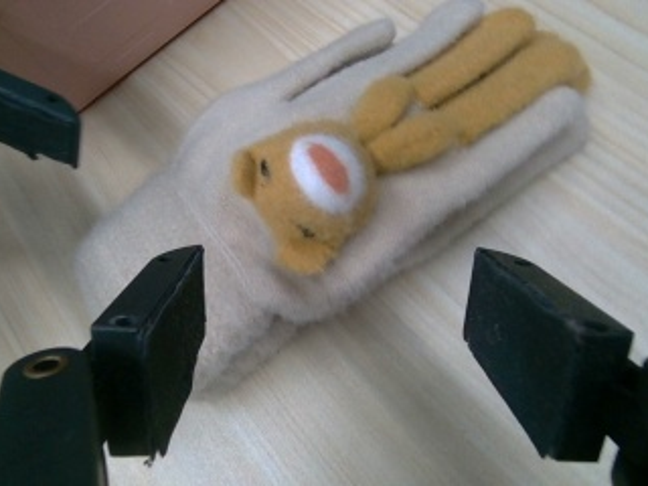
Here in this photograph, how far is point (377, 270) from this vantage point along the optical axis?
146 mm

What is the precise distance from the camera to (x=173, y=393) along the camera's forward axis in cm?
7.4

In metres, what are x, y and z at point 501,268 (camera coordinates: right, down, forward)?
(0.033, 0.005, 0.086)

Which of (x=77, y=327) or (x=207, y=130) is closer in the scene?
(x=207, y=130)

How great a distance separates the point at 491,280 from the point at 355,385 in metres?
0.083

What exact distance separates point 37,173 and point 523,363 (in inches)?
9.22

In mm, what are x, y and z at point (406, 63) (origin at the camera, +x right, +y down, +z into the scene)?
(30, -65, 162)

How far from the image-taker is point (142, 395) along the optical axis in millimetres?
65

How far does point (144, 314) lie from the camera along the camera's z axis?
67 mm

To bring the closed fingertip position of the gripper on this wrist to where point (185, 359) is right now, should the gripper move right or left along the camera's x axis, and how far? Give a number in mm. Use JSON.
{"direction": "left", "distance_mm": 27}

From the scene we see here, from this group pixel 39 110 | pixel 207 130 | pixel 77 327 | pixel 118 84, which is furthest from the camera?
pixel 118 84

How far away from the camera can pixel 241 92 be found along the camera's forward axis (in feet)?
0.530

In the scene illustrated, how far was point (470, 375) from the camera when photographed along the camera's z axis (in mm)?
152

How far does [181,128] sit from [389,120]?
0.114m

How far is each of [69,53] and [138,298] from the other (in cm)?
17.9

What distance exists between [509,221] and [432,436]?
0.269 feet

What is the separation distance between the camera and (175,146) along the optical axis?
207 millimetres

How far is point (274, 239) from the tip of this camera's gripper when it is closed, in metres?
0.026

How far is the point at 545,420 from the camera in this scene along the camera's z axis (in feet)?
0.241

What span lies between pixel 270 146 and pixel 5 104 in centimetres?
8.5

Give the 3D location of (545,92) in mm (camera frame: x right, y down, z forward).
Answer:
(79, -54, 163)

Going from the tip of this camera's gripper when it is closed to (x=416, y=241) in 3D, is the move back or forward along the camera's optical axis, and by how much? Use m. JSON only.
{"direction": "forward", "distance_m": 0.039}

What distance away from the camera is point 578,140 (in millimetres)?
174

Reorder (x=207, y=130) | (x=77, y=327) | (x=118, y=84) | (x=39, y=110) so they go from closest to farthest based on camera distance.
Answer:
(x=39, y=110)
(x=207, y=130)
(x=77, y=327)
(x=118, y=84)

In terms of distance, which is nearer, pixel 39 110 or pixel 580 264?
pixel 39 110

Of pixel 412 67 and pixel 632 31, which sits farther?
pixel 632 31

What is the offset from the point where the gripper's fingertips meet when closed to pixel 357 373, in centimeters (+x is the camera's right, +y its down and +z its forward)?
(1.1, 4.0, 4.5)
